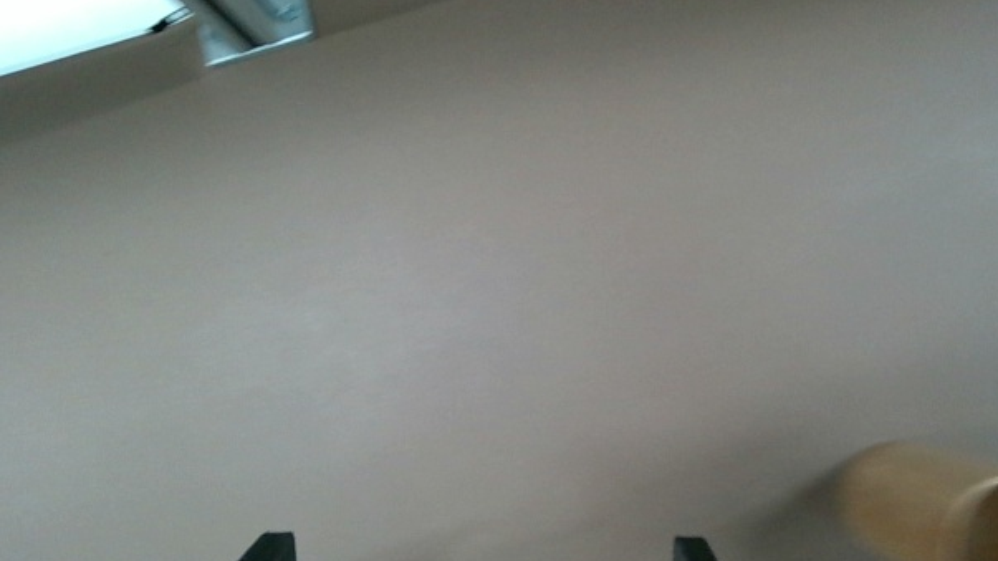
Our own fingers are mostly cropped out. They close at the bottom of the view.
Input: Tell me which way, left or right, the TCP should go for the brown cylinder at (891, 498).
Output: Looks like right.
Input: How far to go forward till I'm level with the brown cylinder at (891, 498) (cm)?
Output: 20.0 cm or so.
